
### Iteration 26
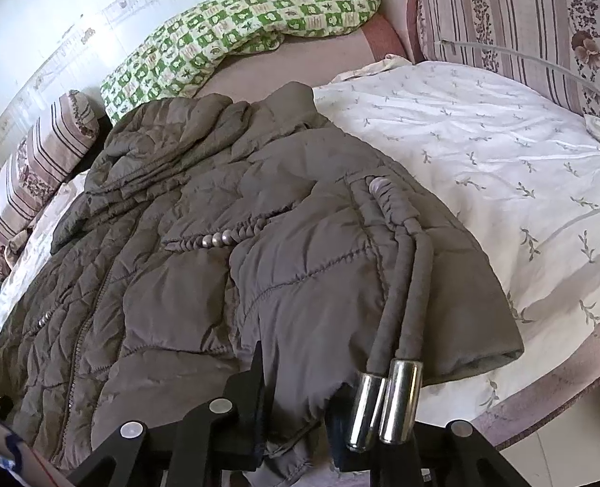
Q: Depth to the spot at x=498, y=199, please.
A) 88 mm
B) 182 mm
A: B
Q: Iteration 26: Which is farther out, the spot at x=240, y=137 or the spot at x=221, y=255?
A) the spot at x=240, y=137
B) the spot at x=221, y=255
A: A
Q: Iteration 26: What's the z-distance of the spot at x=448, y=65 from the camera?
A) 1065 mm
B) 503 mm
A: B

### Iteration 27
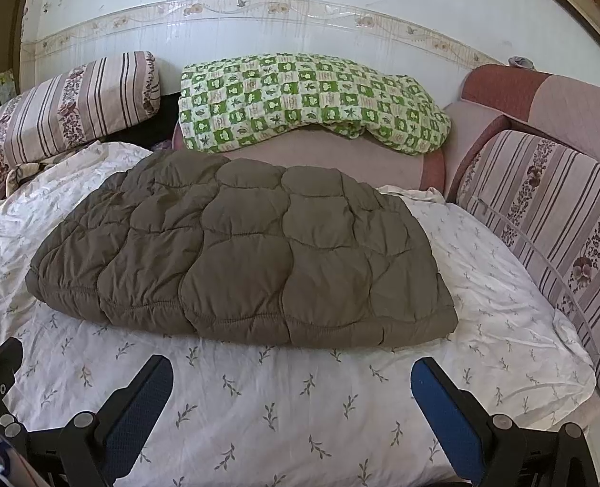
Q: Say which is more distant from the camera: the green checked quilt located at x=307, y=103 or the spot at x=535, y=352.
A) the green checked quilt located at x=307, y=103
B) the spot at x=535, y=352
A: A
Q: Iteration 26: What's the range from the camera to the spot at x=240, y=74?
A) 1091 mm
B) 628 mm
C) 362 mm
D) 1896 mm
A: B
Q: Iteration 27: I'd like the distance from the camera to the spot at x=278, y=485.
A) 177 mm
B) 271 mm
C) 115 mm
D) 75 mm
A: A
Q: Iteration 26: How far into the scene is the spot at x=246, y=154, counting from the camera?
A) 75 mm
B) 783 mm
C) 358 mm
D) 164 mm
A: C
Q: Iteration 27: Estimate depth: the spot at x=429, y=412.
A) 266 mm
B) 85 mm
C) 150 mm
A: B
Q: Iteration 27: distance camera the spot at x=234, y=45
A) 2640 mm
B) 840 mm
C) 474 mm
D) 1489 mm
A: B
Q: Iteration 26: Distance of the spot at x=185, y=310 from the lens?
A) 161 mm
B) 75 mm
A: A
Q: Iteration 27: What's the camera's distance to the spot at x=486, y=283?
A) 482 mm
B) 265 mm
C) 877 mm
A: A
